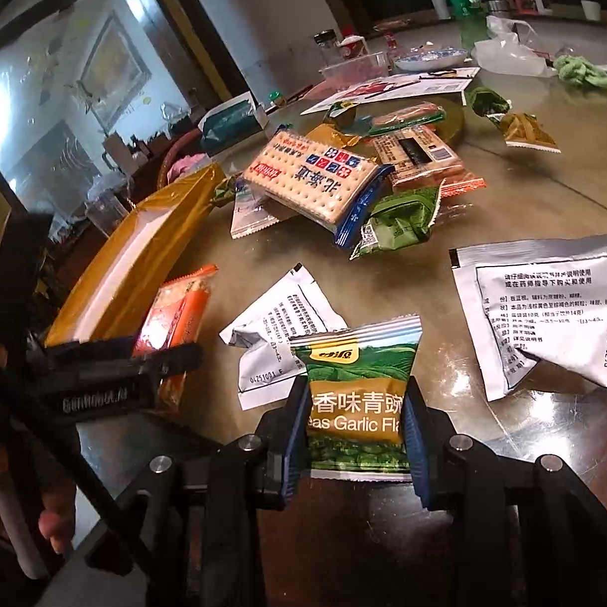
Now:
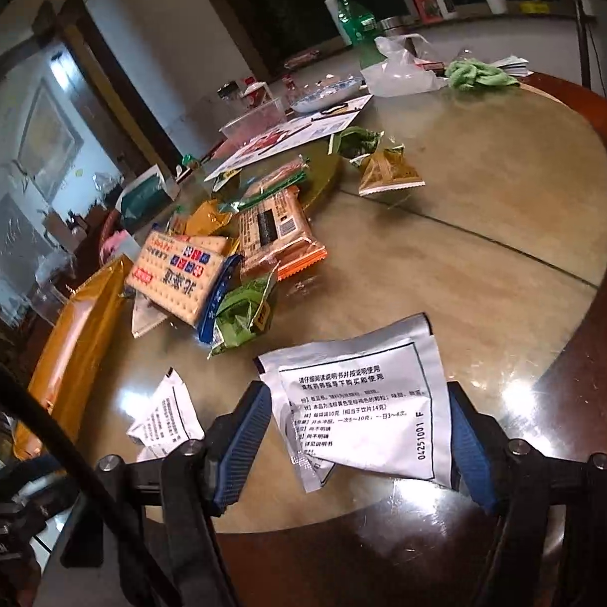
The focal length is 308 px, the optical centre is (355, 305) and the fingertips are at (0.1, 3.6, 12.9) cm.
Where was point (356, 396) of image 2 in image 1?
[559, 299]
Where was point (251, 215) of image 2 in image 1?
[388, 140]
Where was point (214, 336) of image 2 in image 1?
[365, 235]
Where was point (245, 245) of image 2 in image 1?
[391, 162]
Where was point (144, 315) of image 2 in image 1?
[249, 216]
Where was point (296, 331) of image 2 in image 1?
[437, 253]
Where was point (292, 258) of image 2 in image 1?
[450, 181]
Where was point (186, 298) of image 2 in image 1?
[326, 196]
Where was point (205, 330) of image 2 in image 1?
[344, 233]
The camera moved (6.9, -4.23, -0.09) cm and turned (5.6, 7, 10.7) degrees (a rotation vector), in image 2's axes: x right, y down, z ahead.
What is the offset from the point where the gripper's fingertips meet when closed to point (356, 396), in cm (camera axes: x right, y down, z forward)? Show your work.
Match in image 1: (559, 299)
Lens distortion: too large to triangulate
Depth by eye ≈ 11.7 cm
Right of the camera = (x - centre x) * depth / focal length = (356 - 355) * 11.7 / 308 = 0.0 cm
Down from the camera = (y - centre y) * depth / focal length = (396 - 305) * 11.7 / 308 = 3.5 cm
Offset = (right, down, depth) - fingertips = (0.0, 3.5, 11.7) - (0.1, 3.6, 12.9) = (-0.1, -0.1, -1.2) cm
Would the fingertips close on that exact spot? yes
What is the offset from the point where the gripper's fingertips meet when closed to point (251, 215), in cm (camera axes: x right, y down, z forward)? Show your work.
Match in image 1: (388, 140)
Lens distortion: too large to triangulate
Depth by eye ≈ 26.8 cm
Right of the camera ≈ -9.7 cm
Down from the camera ≈ -8.5 cm
Offset = (right, down, depth) - fingertips = (-9.7, -8.5, 26.8) - (0.1, 3.6, 12.9) = (-9.8, -12.1, 13.9) cm
Would the fingertips close on that exact spot? no
